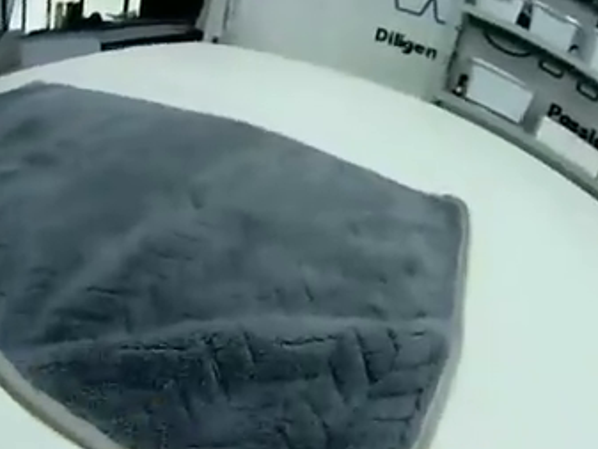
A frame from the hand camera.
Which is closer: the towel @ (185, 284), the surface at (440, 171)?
The towel @ (185, 284) is closest.
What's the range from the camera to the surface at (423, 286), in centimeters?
22.0 centimeters, roughly.
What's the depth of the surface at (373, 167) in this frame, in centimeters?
39.8 centimeters from the camera.
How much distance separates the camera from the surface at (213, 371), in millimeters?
Close to 138 millimeters.
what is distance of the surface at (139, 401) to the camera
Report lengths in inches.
Depth: 4.8 inches.
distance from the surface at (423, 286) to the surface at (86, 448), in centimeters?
Estimated: 19.9 centimeters.
